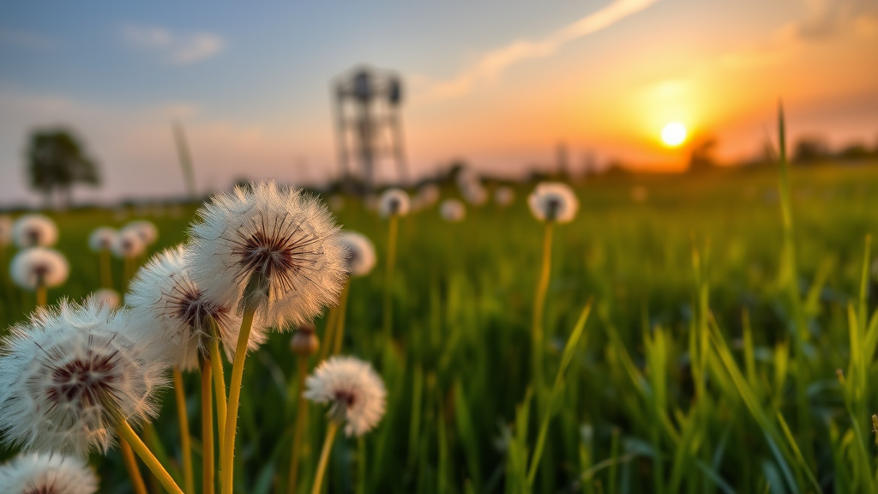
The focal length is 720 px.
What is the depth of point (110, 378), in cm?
30.1
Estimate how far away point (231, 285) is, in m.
0.30
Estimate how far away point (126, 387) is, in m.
0.30
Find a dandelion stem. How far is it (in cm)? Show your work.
Position in the image: (538, 316)
Edges: (538, 408), (547, 221)
Apparent span = sqrt((547 - 538)^2 + (408 - 221)^2) = 187 px
Physical span ≈ 17.0 cm
Distance = focal length * physical span / apparent span = 720 * 17.0 / 187 = 65.5 cm
